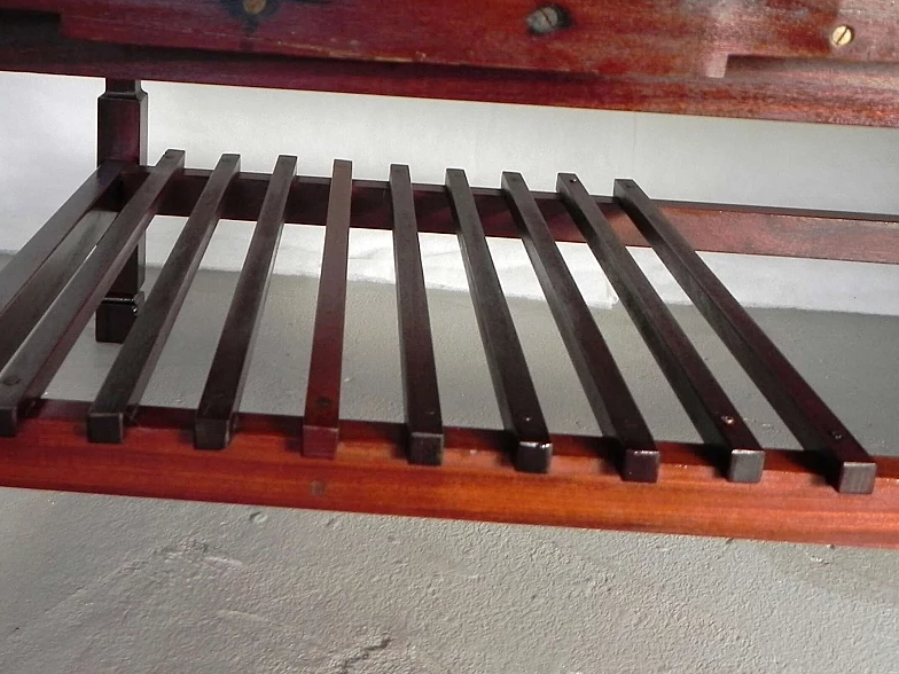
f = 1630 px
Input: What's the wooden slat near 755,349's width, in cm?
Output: 2cm
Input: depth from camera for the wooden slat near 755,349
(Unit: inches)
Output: 31in
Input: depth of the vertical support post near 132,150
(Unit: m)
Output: 1.13m
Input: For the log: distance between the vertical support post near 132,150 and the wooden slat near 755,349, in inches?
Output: 20in
